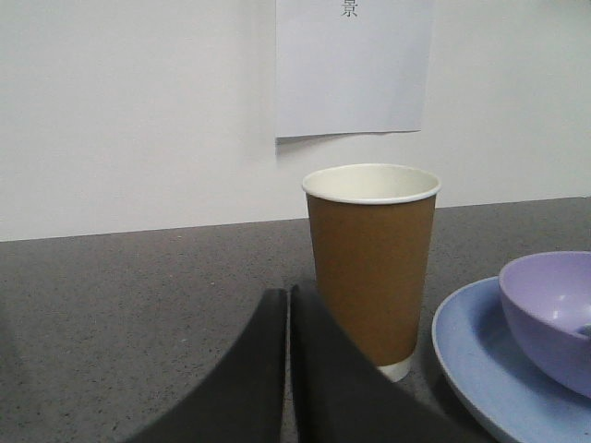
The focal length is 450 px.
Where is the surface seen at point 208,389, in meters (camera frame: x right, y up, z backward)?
(-0.012, -0.029, -0.072)

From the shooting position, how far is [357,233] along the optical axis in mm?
258

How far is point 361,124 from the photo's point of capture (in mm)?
608

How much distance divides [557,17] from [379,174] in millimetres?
451

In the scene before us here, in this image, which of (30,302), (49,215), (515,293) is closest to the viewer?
(515,293)

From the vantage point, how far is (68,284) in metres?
0.459

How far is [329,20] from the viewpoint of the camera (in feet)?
1.824

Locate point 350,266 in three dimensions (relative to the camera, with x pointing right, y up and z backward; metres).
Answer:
(0.037, -0.037, -0.270)

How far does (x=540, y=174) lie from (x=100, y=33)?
616 millimetres

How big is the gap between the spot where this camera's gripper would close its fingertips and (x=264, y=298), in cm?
1.7

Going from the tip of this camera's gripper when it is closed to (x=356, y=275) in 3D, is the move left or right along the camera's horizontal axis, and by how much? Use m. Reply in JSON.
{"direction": "right", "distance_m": 0.041}

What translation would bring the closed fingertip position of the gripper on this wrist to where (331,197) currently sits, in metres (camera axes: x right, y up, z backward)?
(0.025, 0.033, -0.138)

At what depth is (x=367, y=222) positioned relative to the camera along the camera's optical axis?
253 mm

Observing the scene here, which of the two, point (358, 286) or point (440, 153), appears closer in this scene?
point (358, 286)

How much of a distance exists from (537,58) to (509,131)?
0.100m

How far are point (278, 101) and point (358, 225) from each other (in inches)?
13.47

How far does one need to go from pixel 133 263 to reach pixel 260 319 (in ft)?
1.444

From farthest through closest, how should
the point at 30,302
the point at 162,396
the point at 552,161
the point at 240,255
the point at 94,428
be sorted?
the point at 552,161 → the point at 240,255 → the point at 30,302 → the point at 162,396 → the point at 94,428

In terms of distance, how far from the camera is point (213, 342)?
0.347 metres

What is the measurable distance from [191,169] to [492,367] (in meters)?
0.432

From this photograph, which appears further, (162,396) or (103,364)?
(103,364)

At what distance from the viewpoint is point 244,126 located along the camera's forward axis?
0.595 m

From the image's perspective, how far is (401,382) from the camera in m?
0.293

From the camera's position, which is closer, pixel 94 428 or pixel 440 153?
pixel 94 428

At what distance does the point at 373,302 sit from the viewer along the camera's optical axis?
0.274 metres

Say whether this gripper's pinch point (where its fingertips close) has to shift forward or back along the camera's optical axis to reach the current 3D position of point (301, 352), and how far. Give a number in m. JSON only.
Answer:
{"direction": "back", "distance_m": 0.031}

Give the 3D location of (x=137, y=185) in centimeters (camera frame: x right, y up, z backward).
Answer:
(-19.9, 2.4, -60.4)
